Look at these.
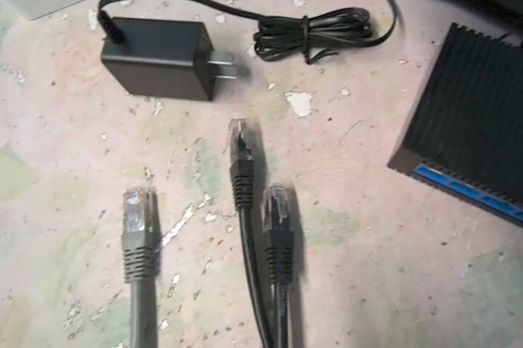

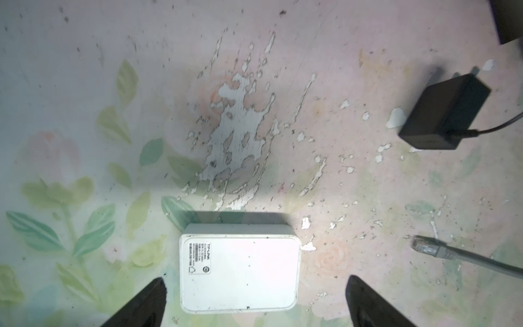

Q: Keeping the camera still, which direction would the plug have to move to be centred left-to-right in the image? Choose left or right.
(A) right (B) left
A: B
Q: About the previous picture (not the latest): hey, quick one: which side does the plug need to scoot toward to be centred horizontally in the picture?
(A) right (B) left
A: A
